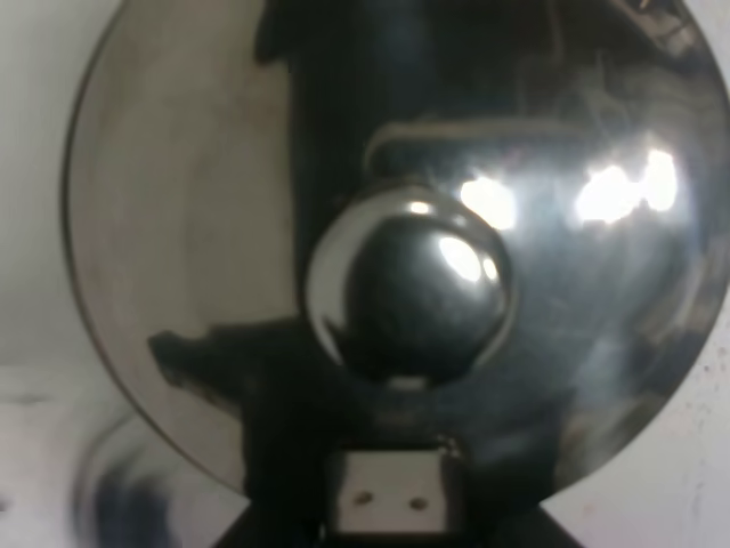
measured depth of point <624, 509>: 21 cm.
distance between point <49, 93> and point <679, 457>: 22 cm.
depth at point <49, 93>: 21 cm.
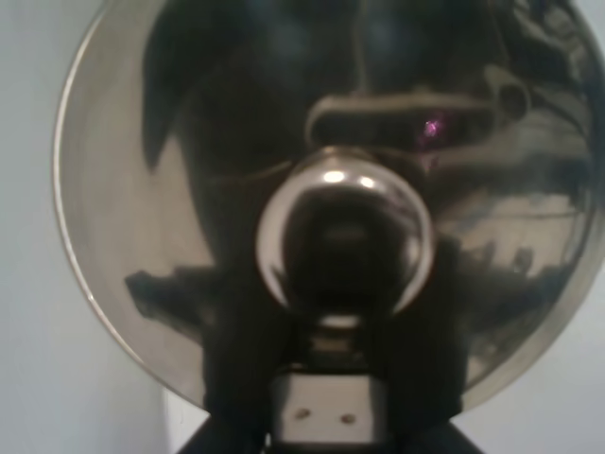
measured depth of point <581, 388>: 23 cm.
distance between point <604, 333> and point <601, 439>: 4 cm.
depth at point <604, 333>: 22 cm.
